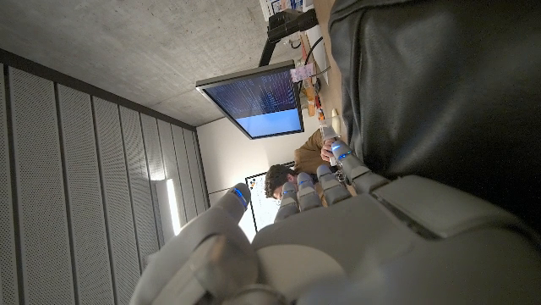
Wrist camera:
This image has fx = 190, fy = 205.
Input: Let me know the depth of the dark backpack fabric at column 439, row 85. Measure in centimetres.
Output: It's 8.3 centimetres away.
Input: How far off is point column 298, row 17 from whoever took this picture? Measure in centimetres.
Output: 63.2 centimetres, roughly.
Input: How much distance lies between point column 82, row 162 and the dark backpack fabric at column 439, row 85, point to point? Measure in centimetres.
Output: 175.5 centimetres or so.
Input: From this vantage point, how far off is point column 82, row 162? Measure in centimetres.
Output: Somewhere near 123.7 centimetres.
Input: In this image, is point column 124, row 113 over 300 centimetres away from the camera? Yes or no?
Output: No.
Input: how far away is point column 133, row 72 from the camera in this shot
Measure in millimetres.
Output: Approximately 1414 millimetres.
